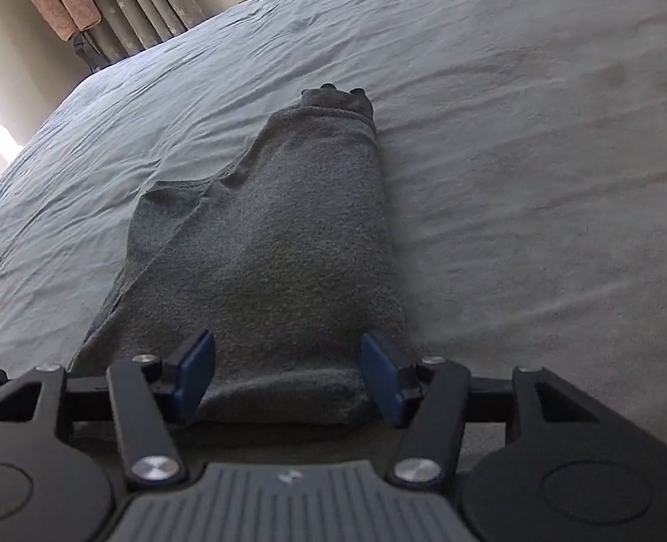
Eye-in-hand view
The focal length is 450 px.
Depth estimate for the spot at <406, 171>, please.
About 26.2cm
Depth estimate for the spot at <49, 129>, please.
About 110.7cm
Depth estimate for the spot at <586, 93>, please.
About 23.8cm
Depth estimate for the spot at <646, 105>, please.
About 20.8cm
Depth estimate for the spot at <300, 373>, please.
About 15.1cm
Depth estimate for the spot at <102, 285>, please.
About 31.5cm
